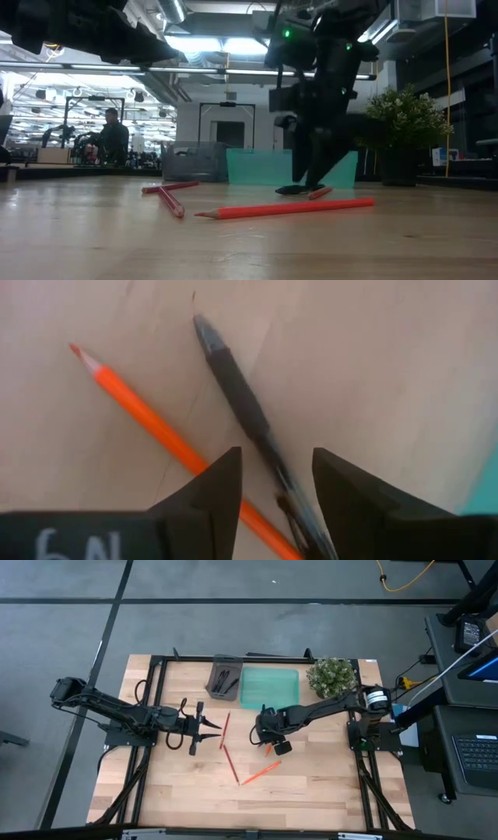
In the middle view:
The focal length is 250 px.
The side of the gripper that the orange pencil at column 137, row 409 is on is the left.
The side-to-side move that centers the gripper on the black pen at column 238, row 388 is 1.5 cm left.
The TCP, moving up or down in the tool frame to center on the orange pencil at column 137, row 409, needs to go 2.3 cm up.
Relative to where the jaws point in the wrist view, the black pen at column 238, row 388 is 2.9 cm up.
